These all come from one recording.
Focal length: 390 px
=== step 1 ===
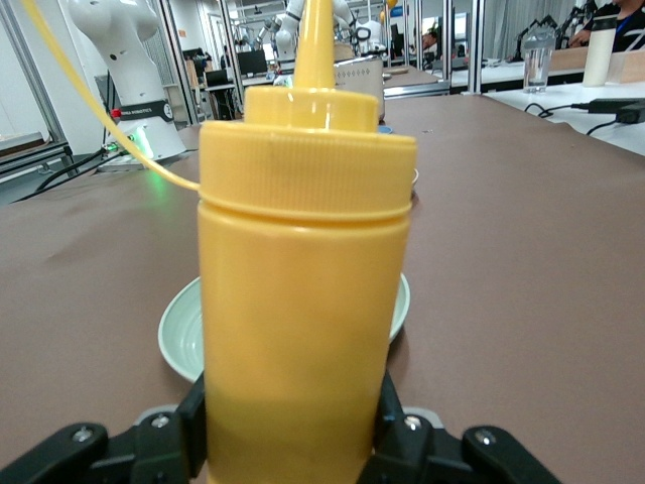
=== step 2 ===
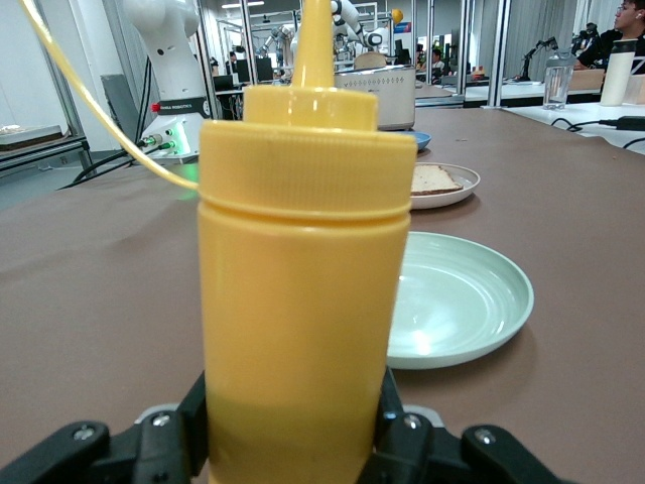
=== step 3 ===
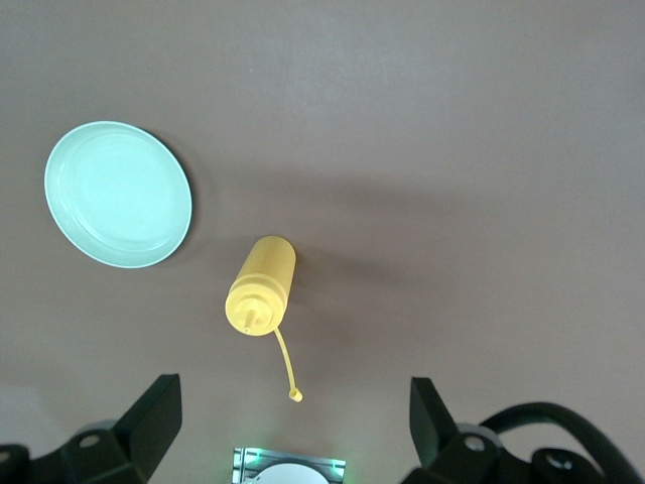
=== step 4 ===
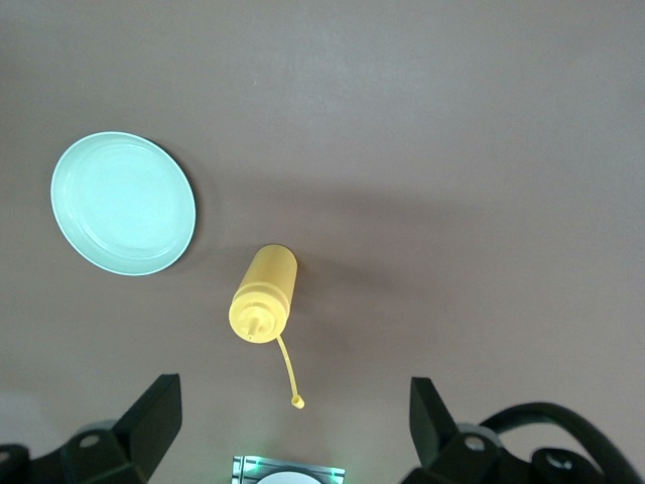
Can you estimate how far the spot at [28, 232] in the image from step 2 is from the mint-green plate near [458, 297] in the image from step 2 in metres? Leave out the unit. 0.620
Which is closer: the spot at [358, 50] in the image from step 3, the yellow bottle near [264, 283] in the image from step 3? yellow bottle near [264, 283] in the image from step 3
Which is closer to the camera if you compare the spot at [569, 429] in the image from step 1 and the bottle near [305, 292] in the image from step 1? bottle near [305, 292] in the image from step 1
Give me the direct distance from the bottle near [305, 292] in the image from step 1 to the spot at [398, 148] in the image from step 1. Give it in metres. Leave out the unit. 0.041
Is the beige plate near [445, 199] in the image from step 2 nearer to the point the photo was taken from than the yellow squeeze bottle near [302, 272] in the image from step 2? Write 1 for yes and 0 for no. 0
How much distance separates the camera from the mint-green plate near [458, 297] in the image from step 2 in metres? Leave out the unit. 0.331
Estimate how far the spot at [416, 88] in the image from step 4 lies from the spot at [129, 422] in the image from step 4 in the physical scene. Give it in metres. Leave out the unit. 0.483
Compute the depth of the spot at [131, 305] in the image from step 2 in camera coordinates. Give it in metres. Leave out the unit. 0.372
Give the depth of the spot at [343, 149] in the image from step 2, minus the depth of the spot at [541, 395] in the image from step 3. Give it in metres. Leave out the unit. -0.540
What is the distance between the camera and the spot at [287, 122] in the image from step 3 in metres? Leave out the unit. 0.502
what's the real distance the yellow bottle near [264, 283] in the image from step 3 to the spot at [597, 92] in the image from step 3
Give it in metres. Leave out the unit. 0.462
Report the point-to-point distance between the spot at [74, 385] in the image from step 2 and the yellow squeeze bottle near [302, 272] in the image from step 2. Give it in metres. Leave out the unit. 0.275
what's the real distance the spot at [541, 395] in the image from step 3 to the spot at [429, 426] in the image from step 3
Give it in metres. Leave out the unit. 0.621
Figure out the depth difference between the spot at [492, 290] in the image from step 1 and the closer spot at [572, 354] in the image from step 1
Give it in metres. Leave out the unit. 0.076
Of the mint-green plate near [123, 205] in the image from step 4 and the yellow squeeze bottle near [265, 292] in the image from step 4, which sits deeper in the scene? mint-green plate
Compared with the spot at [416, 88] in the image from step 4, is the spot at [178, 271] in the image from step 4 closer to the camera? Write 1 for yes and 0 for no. 0
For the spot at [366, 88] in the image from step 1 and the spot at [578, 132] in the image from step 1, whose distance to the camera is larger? spot at [366, 88] in the image from step 1
